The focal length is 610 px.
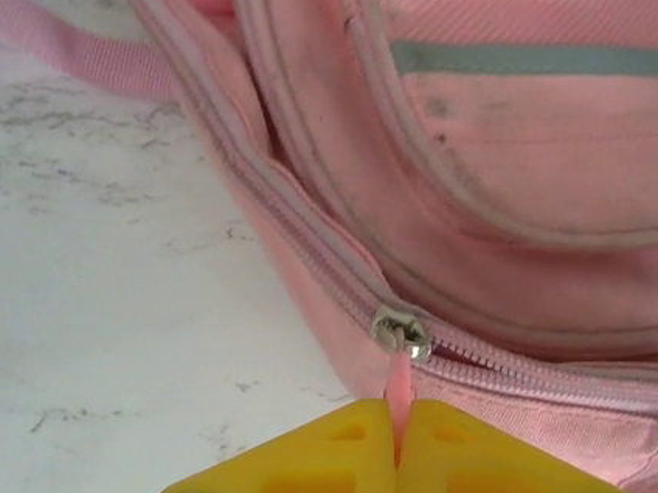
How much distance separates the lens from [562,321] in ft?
0.507

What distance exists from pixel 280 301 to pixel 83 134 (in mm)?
85

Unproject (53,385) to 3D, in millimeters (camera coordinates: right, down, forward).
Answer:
(-81, 41, 189)

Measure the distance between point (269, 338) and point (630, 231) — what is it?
0.118 m

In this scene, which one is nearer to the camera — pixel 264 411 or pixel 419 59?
pixel 419 59

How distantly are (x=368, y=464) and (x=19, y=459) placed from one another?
0.490 ft

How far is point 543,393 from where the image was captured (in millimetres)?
125

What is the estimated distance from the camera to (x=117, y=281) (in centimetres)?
19.9

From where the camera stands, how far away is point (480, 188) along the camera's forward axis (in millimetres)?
152

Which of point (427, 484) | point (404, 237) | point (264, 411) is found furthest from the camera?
point (264, 411)

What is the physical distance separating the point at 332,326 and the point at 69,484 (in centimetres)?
10.2

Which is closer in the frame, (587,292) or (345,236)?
(345,236)

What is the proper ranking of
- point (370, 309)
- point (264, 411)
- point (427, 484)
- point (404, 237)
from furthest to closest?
point (264, 411)
point (404, 237)
point (370, 309)
point (427, 484)

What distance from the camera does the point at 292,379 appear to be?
8.02 inches

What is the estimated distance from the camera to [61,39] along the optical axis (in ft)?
0.692

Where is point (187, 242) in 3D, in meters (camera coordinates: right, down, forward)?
(-0.046, -0.001, 0.207)

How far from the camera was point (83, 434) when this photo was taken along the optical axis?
187mm

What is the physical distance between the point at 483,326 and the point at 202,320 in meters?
0.096

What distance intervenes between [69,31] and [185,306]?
100 millimetres

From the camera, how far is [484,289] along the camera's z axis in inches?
5.99

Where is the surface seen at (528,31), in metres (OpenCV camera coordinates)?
(0.057, -0.062, 0.169)

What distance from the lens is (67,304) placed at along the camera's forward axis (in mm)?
195

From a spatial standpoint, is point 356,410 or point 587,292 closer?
point 356,410
